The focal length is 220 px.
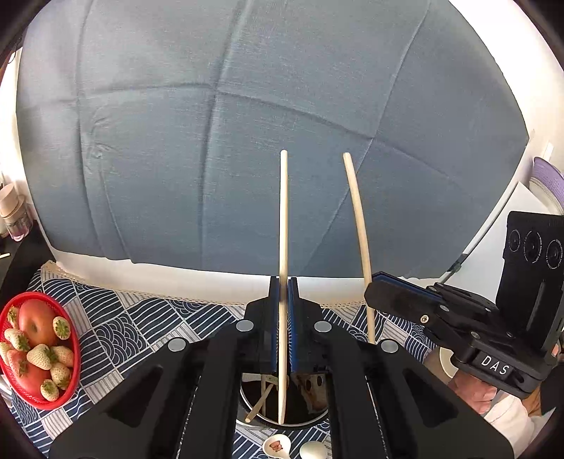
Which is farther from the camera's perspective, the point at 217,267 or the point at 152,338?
the point at 217,267

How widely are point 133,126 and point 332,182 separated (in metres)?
0.28

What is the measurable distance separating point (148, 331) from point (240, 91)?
1.178ft

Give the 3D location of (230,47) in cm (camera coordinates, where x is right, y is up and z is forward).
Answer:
(-5.3, 18.9, 16.2)

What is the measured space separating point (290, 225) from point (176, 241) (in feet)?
0.62

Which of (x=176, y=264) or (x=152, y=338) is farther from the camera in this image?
(x=176, y=264)

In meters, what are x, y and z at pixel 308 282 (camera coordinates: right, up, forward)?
(0.058, -0.113, 0.455)

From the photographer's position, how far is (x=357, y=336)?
1.260 ft

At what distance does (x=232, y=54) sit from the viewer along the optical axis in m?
0.17

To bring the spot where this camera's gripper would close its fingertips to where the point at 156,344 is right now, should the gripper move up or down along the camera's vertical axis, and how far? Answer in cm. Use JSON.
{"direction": "down", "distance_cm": 14.2}

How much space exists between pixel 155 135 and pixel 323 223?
0.28 meters

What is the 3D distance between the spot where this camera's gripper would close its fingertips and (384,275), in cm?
6.5

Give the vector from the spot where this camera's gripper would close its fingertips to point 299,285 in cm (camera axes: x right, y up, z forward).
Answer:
(3.8, -8.1, 31.5)

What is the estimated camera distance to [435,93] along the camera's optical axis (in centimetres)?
21.6

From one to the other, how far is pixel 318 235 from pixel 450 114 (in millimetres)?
323

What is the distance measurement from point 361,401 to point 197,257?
36.1 centimetres

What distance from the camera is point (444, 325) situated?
0.08m

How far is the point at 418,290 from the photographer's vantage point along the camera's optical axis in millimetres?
112

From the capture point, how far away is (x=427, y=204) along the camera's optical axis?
0.36 metres

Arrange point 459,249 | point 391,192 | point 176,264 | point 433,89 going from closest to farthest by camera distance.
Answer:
point 433,89 < point 391,192 < point 176,264 < point 459,249

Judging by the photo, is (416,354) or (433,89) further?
(416,354)

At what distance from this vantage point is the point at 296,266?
1.381ft

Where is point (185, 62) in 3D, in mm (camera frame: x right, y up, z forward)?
(-101, 176, 162)

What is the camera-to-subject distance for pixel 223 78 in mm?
185

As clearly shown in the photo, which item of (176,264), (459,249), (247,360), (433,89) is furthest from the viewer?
(459,249)

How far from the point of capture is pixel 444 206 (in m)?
0.38

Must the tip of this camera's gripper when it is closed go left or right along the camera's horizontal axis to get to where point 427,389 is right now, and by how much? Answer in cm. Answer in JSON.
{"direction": "right", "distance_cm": 4.6}
